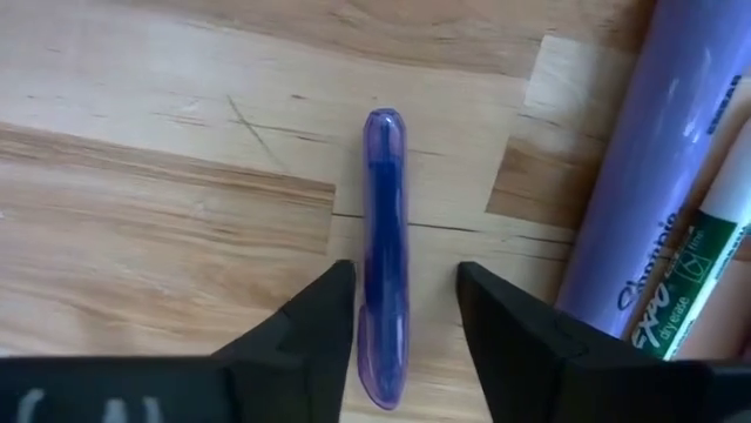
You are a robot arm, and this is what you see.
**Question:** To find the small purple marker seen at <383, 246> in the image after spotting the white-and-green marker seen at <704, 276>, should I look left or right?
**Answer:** left

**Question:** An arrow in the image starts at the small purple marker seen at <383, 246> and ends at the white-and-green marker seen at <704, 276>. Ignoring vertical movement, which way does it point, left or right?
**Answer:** right

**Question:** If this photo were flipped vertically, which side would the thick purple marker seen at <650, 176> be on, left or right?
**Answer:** right

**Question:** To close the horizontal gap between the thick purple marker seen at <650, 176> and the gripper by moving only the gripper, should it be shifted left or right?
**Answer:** right

